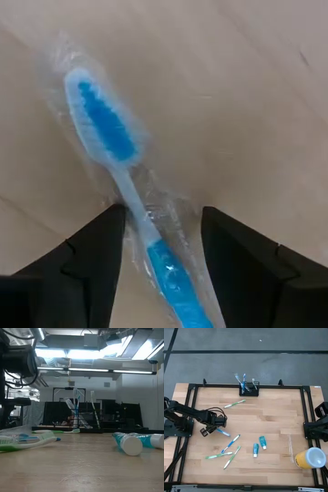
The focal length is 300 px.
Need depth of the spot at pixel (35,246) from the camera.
I'd say 106 mm.
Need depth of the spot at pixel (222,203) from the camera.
I'd say 113 mm.
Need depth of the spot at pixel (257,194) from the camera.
I'd say 114 mm.
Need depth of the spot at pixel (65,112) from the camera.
I'd say 94 mm.
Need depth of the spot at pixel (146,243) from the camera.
I'd say 110 mm.
